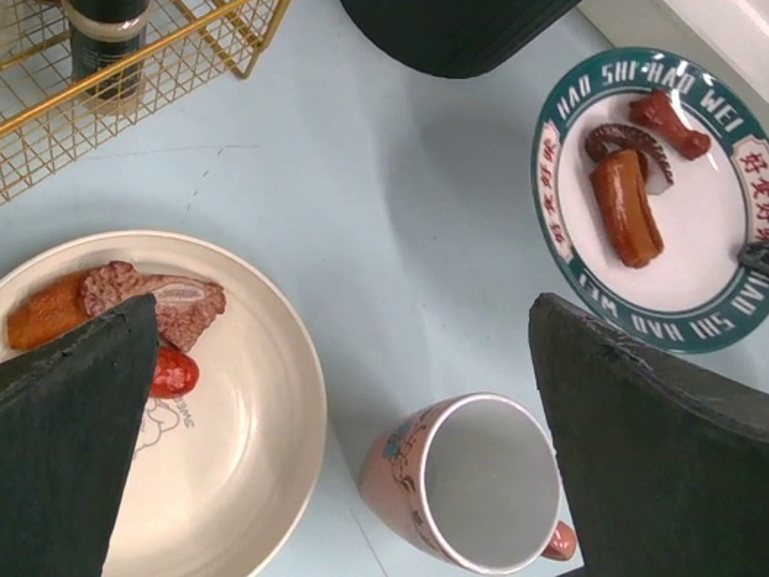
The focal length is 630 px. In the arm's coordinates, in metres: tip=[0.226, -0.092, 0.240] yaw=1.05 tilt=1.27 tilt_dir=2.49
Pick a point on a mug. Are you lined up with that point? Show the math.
Mug: pixel (459, 482)
Going straight down, the gripper lands at: (195, 403)
Error right in the picture ≈ 0.150 m
Error up in the picture ≈ -0.043 m
Picture right, in the arm's axes = (cos(yaw), sin(yaw)) = (cos(1.05), sin(1.05)) = (0.498, 0.867)
Picture up, in the arm's axes = (-sin(yaw), cos(yaw)) = (-0.867, 0.498)
Move = error right × picture right + error up × picture up = 0.150 × (0.498, 0.867) + (-0.043) × (-0.867, 0.498) = (0.112, 0.109) m
Target = tip + move = (0.226, -0.092) + (0.112, 0.109) = (0.338, 0.017) m
Length of the move = √(0.112² + 0.109²) = 0.156 m
Lined up (within 0.02 m)? 0.156 ≥ 0.02, so no
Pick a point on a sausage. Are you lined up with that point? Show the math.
Sausage: pixel (630, 227)
Going straight down, the gripper lands at: (195, 403)
Error right in the picture ≈ 0.239 m
Error up in the picture ≈ 0.101 m
Picture right, in the arm's axes = (cos(yaw), sin(yaw)) = (cos(1.05), sin(1.05)) = (0.498, 0.867)
Picture up, in the arm's axes = (-sin(yaw), cos(yaw)) = (-0.867, 0.498)
Move = error right × picture right + error up × picture up = 0.239 × (0.498, 0.867) + 0.101 × (-0.867, 0.498) = (0.031, 0.258) m
Target = tip + move = (0.226, -0.092) + (0.031, 0.258) = (0.257, 0.166) m
Length of the move = √(0.031² + 0.258²) = 0.260 m
Lined up (within 0.02 m)? 0.260 ≥ 0.02, so no
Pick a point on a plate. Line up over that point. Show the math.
Plate: pixel (687, 303)
Going straight down, the gripper lands at: (195, 403)
Error right in the picture ≈ 0.289 m
Error up in the picture ≈ 0.061 m
Picture right, in the arm's axes = (cos(yaw), sin(yaw)) = (cos(1.05), sin(1.05)) = (0.498, 0.867)
Picture up, in the arm's axes = (-sin(yaw), cos(yaw)) = (-0.867, 0.498)
Move = error right × picture right + error up × picture up = 0.289 × (0.498, 0.867) + 0.061 × (-0.867, 0.498) = (0.091, 0.281) m
Target = tip + move = (0.226, -0.092) + (0.091, 0.281) = (0.317, 0.189) m
Length of the move = √(0.091² + 0.281²) = 0.295 m
Lined up already (within 0.02 m)? 0.295 ≥ 0.02, so no
